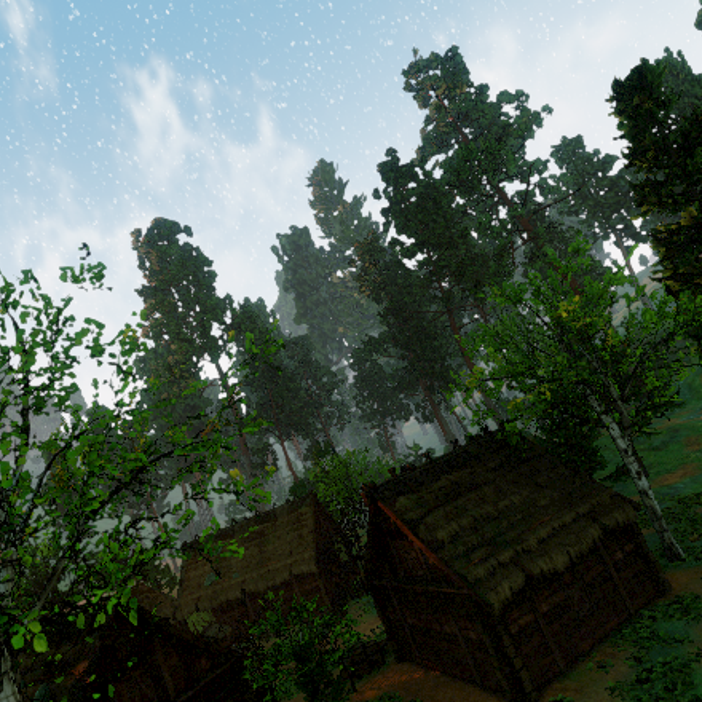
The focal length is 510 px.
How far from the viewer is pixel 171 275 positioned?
73837 mm

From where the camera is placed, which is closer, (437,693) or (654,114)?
(437,693)

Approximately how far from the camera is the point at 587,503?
2087 centimetres

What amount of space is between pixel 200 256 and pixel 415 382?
3687 centimetres

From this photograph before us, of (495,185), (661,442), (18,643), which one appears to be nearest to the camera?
(18,643)

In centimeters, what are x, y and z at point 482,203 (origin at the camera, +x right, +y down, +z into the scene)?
(1760, -2004, 7276)

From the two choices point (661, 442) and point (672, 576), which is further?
point (661, 442)

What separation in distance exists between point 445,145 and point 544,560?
66719 millimetres

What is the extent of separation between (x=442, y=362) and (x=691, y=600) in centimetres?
5223

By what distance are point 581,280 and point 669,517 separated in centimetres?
4797

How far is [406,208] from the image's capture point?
69.6 m

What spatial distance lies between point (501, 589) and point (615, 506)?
22.0 feet

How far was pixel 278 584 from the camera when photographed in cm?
3567

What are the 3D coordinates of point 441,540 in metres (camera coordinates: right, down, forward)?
(3.26, 7.02, 19.00)

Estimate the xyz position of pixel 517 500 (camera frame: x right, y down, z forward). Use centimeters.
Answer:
(660, 604, 2101)

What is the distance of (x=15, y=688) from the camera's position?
9609mm

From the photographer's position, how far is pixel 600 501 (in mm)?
21065

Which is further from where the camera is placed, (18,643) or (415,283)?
(415,283)

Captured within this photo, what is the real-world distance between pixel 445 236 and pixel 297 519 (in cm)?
4590

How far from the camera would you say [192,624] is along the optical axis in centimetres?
3699

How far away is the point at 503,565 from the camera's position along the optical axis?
18231 millimetres

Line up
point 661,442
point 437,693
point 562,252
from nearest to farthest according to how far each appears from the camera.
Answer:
point 437,693, point 661,442, point 562,252
